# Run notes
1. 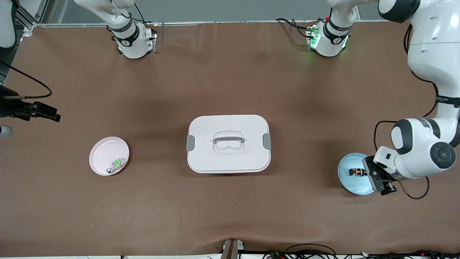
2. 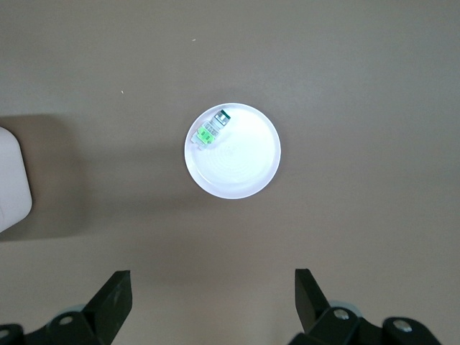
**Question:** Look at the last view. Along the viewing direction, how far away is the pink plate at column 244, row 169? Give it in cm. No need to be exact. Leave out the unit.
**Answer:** 56

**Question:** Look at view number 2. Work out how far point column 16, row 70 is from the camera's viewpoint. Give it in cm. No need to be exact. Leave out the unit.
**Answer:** 52

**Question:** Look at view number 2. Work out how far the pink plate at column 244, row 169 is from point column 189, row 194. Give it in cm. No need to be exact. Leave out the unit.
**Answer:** 12

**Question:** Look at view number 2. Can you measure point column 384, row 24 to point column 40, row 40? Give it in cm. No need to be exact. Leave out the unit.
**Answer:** 64

